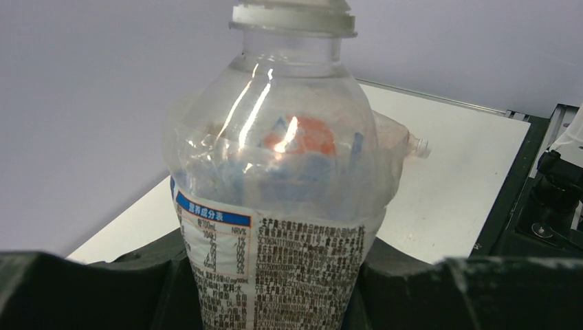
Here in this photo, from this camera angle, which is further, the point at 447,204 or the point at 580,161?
the point at 447,204

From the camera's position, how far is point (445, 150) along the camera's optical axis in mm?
686

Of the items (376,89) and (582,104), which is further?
(376,89)

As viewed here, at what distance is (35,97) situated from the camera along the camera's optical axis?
0.539m

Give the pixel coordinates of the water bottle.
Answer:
[275, 205]

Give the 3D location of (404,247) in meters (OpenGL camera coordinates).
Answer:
(0.212, -0.145, -0.548)

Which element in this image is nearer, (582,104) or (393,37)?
(582,104)

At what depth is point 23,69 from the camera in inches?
20.22

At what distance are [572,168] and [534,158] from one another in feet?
0.683

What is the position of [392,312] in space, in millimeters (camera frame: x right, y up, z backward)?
(19, -26, -54)

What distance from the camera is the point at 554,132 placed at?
661 mm

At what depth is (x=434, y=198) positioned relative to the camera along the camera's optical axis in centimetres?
60.6

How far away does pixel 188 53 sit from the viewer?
73.4 cm

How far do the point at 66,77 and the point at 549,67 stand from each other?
1.021 meters

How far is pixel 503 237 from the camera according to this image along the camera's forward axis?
1.708 ft

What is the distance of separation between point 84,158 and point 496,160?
35.31 inches

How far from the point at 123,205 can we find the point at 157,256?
30.74 inches

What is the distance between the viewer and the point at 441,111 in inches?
30.87
